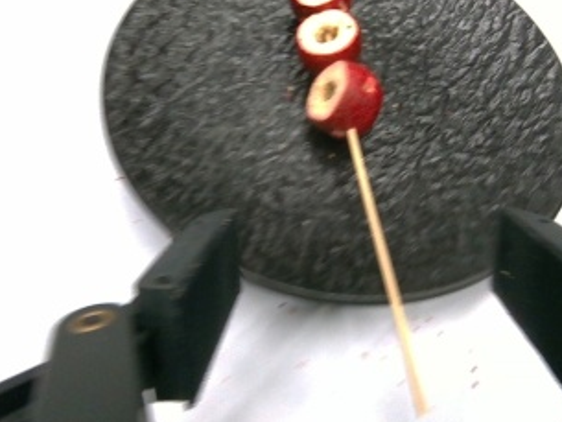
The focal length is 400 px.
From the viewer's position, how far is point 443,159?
6.68 inches

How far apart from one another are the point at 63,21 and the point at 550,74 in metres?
0.243

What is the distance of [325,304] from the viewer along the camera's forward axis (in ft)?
0.502

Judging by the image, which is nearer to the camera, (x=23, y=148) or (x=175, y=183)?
(x=175, y=183)

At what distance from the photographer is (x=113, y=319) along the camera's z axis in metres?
0.069

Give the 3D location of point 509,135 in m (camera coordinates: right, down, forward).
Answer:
(0.103, -0.034, 0.170)

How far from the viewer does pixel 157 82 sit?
0.577 ft

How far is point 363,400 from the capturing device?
0.139m

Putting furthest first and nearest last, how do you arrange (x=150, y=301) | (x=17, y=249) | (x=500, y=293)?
(x=17, y=249), (x=500, y=293), (x=150, y=301)

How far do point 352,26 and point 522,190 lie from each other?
0.102 m

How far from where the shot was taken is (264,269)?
13.6 cm

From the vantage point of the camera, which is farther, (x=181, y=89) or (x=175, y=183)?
(x=181, y=89)

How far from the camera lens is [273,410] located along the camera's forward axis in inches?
5.44

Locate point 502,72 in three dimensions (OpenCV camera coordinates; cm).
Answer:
(10.9, -6.8, 18.6)

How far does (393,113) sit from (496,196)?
0.060 meters

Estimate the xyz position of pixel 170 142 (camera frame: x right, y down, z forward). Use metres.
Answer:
(-0.043, -0.027, 0.163)

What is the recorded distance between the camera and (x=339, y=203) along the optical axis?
0.521 ft

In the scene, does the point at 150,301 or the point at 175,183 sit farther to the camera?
the point at 175,183

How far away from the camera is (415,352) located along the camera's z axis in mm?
145

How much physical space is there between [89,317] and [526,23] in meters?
0.229

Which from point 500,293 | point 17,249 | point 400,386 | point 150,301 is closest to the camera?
point 150,301

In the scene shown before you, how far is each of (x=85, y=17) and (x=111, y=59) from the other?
0.207 ft

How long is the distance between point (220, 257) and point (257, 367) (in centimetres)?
7.3
